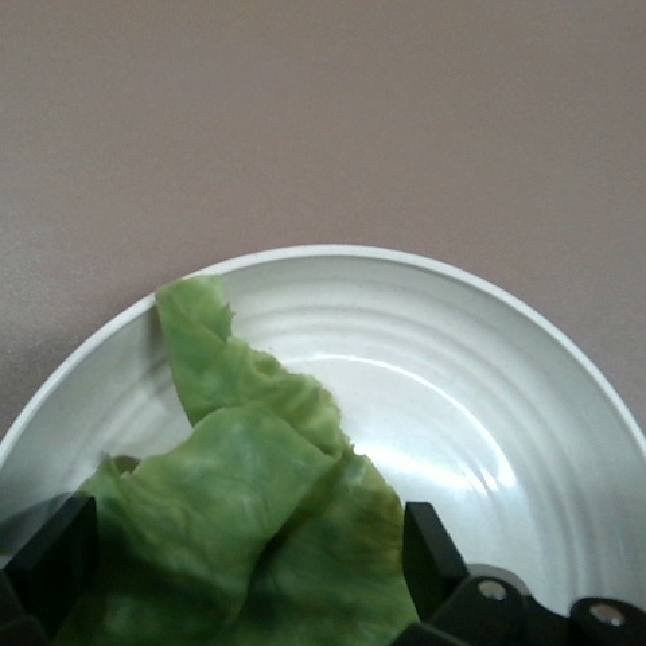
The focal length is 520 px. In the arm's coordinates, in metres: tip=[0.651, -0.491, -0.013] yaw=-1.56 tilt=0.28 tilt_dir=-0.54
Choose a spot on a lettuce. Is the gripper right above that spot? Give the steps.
Lettuce: pixel (255, 534)
Where the gripper would land: (251, 526)
Gap right in the image: about -0.002 m
Gap up in the image: about 0.005 m
Image right, in the arm's axes = (cos(yaw), sin(yaw)) = (cos(-1.56), sin(-1.56)) = (0.011, -1.000)
Image up, in the arm's axes = (-sin(yaw), cos(yaw)) = (1.000, 0.011)
Move = gap right * image right + gap up * image up = -0.002 * (0.011, -1.000) + 0.005 * (1.000, 0.011) = (0.005, 0.002) m
Goal = tip + move = (0.651, -0.491) + (0.005, 0.002) = (0.656, -0.489) m
Distance to move = sqrt(0.005^2 + 0.002^2) = 0.005 m
Lined up (within 0.02 m)? 0.005 < 0.02, so yes
